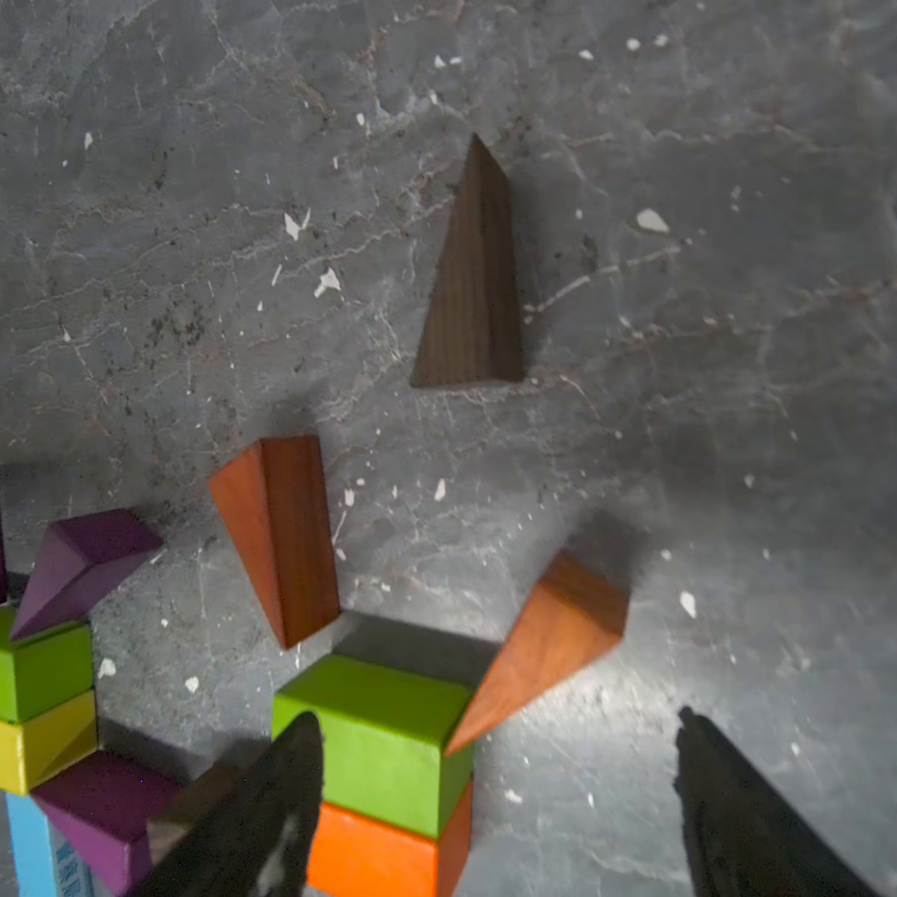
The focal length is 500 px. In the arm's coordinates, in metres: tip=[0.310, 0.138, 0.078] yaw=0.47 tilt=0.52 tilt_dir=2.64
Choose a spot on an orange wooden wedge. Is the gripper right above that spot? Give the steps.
Orange wooden wedge: pixel (546, 644)
Going straight down, the gripper lands at: (557, 648)
Gap right in the picture: about -0.002 m
Gap up in the picture: about 0.000 m
Picture right, in the arm's axes = (cos(yaw), sin(yaw)) = (cos(0.47), sin(0.47)) = (0.892, 0.453)
Picture up, in the arm's axes = (-sin(yaw), cos(yaw)) = (-0.453, 0.892)
Move = gap right * picture right + gap up * picture up = -0.002 * (0.892, 0.453) + 0.000 * (-0.453, 0.892) = (-0.002, -0.001) m
Target = tip + move = (0.310, 0.138) + (-0.002, -0.001) = (0.308, 0.137) m
Distance to move = sqrt((-0.002)^2 + (-0.001)^2) = 0.002 m
Lined up (within 0.02 m)? 0.002 < 0.02, so yes
